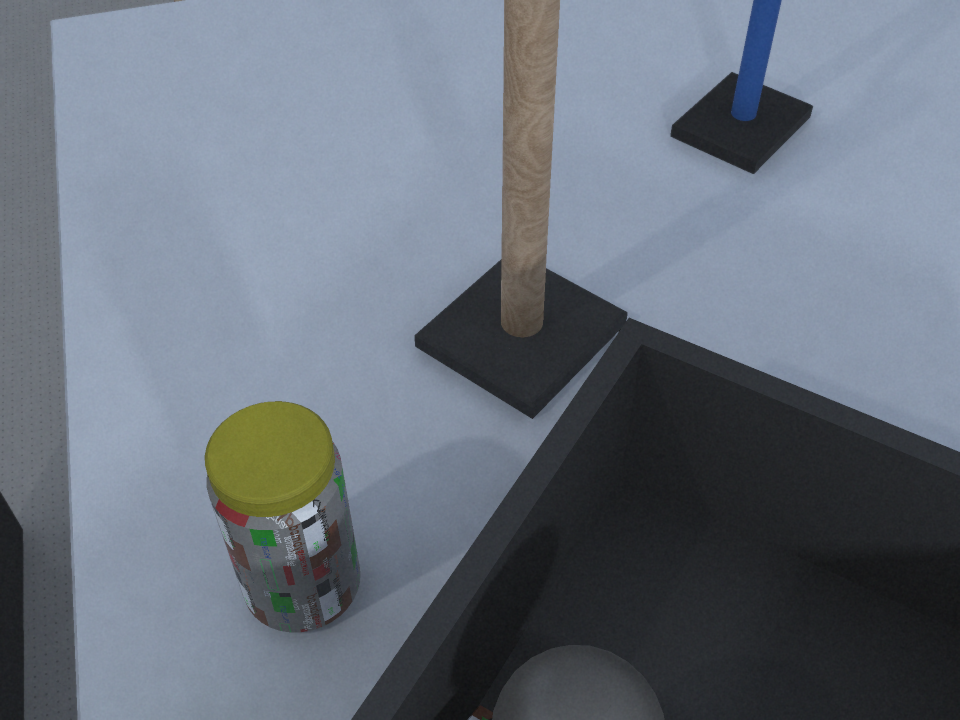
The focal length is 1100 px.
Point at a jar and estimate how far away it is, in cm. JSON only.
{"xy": [284, 514], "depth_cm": 51.0}
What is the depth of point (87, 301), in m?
0.76
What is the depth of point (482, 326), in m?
0.72
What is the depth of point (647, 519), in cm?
63.4
